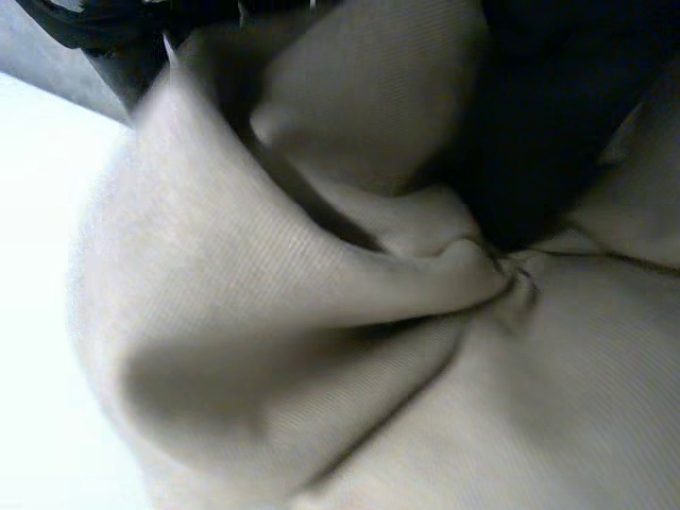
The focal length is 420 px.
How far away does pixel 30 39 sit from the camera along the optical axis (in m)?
0.454

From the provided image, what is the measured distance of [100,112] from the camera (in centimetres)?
48.7

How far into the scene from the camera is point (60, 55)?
46.0cm

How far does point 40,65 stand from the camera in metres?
0.464

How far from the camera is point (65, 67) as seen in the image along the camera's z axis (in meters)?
0.467
